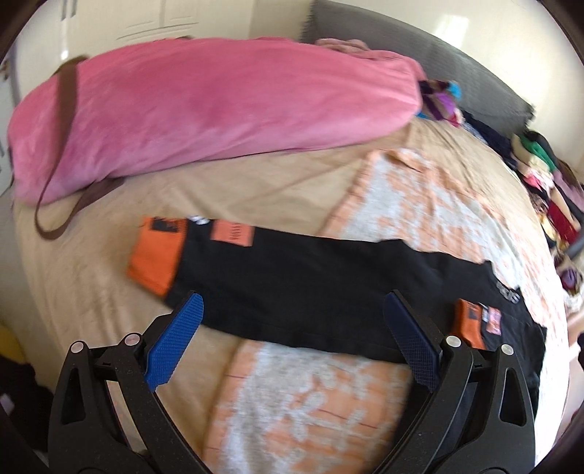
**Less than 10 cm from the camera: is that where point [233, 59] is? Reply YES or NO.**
NO

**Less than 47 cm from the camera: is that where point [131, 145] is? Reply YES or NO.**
YES

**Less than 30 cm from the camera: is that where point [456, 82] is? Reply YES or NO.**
NO

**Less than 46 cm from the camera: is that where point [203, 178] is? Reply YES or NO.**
YES

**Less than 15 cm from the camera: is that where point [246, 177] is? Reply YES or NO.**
NO

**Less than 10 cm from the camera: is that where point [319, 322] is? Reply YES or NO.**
NO

